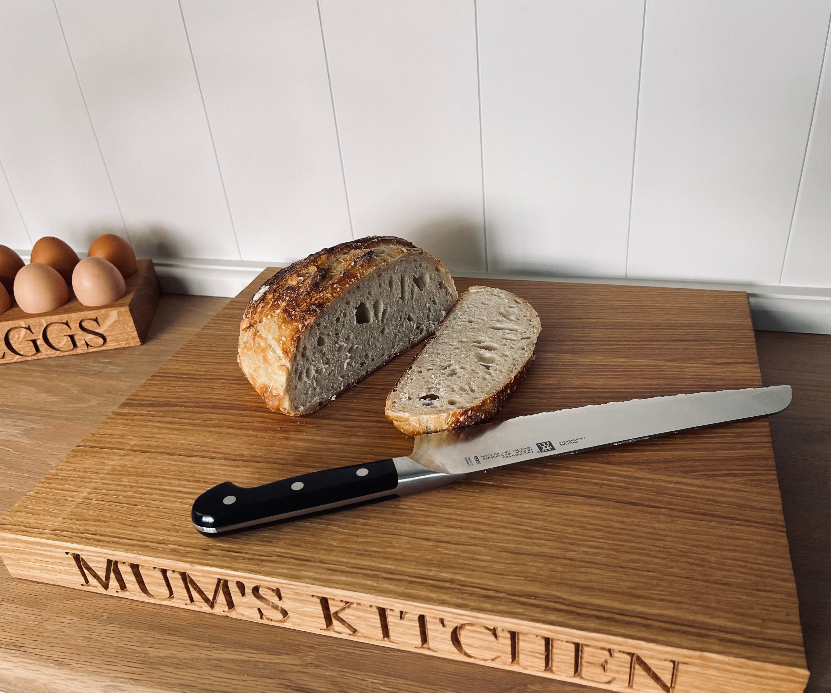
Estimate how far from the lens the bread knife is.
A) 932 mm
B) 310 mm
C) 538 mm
C)
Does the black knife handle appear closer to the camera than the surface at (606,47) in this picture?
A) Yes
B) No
A)
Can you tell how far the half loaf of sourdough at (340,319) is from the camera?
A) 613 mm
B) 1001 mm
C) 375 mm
A)
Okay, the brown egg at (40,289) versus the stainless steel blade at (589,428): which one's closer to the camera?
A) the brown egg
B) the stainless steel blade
B)
